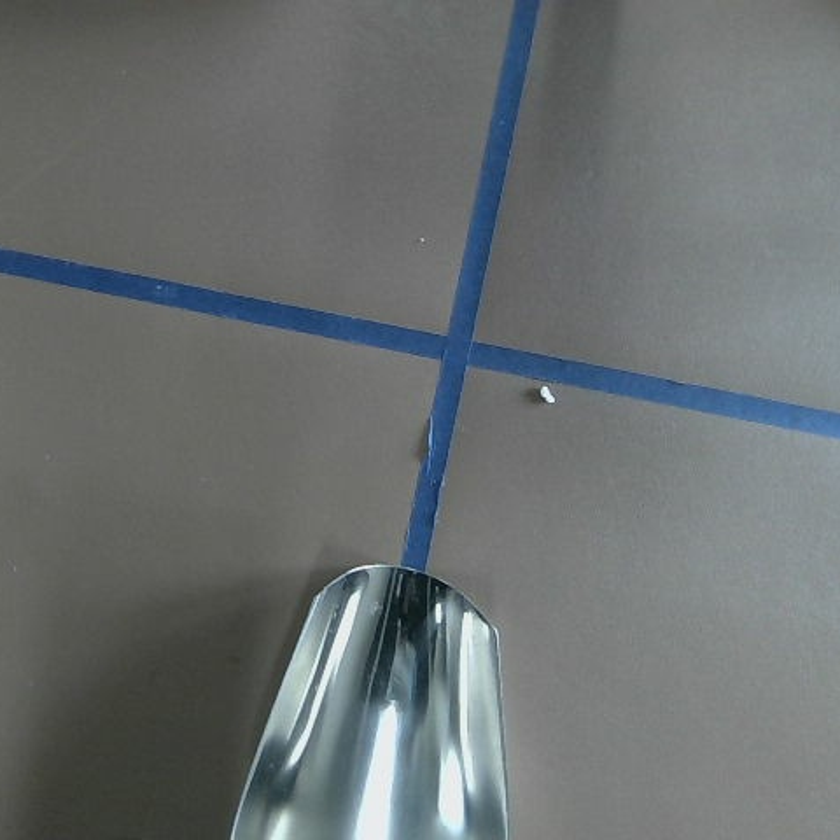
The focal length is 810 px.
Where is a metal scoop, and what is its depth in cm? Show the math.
Position in the image: (380, 748)
Opposite edges: (275, 702), (499, 702)
Size in the image = 499 - 275 = 224 px
Real size ≈ 8.5 cm
Distance = focal length · real size / size in the image = 810 · 8.5 / 224 = 30.7 cm
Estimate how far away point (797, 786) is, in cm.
31.7
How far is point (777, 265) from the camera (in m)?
0.324
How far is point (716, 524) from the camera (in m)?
0.321
